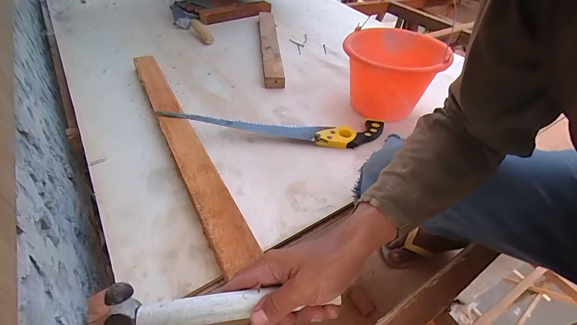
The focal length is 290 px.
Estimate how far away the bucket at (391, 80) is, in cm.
69.8
